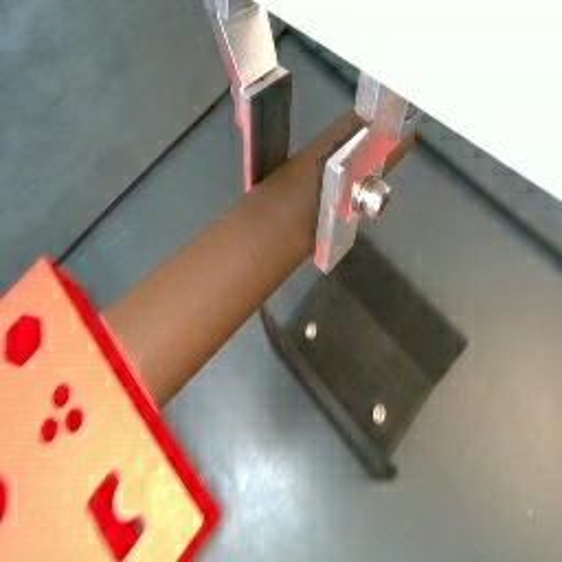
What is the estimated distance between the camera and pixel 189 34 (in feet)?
1.232

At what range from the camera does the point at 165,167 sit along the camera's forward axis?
1.274 ft

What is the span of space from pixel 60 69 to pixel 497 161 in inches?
16.65

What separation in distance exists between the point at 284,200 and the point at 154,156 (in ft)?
0.956

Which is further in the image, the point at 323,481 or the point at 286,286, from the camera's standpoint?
the point at 286,286

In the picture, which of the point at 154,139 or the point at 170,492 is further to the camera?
the point at 154,139

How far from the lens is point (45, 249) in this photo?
0.351m

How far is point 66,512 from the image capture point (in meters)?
0.241

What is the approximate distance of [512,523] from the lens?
25.3cm

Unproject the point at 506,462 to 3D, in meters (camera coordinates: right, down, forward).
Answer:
(0.180, 0.105, 0.265)

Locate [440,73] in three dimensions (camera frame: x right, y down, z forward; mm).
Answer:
(33, -31, 67)

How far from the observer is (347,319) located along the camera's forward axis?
30.6cm

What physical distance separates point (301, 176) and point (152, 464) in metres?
0.192

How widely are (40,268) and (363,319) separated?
291 millimetres

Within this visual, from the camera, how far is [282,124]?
14.8 centimetres

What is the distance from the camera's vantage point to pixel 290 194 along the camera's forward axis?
141mm

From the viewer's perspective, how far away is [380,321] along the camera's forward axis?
30.0cm

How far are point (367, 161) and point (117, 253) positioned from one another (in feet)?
1.035

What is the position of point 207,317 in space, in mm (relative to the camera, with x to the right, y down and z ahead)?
(-22, 8, 115)

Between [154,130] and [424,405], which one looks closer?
[424,405]

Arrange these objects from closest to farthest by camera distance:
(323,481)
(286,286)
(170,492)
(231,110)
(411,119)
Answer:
1. (411,119)
2. (170,492)
3. (323,481)
4. (286,286)
5. (231,110)

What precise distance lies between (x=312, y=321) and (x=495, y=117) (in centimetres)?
25.1

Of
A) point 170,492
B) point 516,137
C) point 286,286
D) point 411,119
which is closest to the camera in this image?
point 516,137
